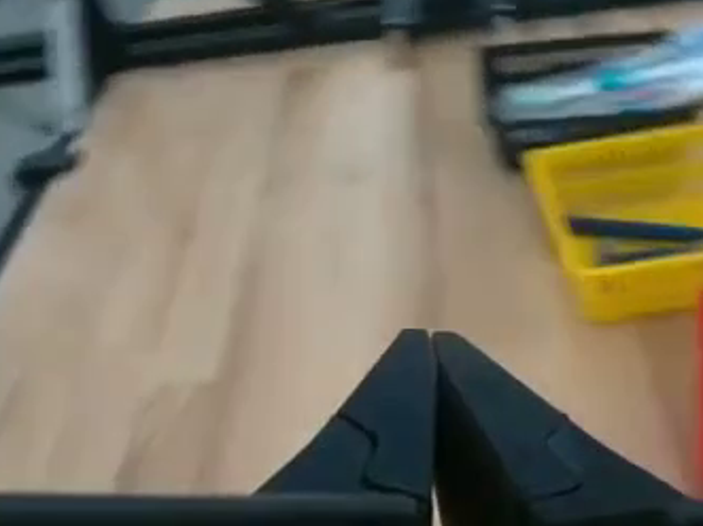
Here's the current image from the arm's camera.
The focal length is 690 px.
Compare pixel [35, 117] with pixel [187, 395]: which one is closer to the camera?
pixel [187, 395]
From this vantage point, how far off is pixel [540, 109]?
18.9 inches
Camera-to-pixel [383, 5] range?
27.7 inches
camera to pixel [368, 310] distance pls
17.5 inches
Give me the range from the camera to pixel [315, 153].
22.7 inches
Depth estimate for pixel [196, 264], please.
19.8 inches
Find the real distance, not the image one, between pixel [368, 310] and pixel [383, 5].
15.6 inches
